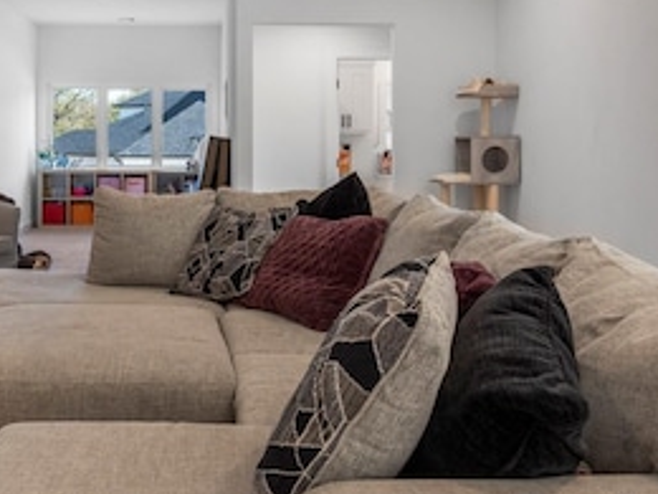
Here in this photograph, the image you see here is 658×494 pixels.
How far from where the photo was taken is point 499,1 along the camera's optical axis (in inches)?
217

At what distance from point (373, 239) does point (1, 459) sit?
5.17 feet

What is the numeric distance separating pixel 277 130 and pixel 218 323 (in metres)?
4.28

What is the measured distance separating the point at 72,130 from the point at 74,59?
3.10ft

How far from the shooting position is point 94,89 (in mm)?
9276

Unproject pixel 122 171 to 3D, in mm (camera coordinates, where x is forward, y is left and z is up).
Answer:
(9174, 2655, 966)

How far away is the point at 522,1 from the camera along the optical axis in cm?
513

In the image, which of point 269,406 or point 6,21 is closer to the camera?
point 269,406

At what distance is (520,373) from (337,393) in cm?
26

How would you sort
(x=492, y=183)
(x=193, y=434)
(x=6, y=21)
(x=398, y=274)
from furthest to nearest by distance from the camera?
(x=6, y=21)
(x=492, y=183)
(x=193, y=434)
(x=398, y=274)

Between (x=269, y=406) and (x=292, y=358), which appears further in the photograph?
(x=292, y=358)

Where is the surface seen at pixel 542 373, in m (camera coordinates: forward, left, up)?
(1.15, -0.28, -0.17)

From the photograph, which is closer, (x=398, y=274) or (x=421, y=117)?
(x=398, y=274)

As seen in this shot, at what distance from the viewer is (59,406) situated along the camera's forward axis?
6.77ft

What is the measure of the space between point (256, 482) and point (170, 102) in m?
8.80

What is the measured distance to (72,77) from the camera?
9146 millimetres

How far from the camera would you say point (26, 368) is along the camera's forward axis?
2074 mm

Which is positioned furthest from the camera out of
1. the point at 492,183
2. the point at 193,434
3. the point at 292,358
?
the point at 492,183

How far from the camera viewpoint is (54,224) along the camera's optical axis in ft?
30.1

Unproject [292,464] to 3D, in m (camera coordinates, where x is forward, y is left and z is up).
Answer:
(1.17, 0.07, -0.32)

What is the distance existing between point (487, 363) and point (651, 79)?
3127mm

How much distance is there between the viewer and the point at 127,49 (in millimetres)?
9169

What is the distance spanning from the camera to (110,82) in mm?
9225
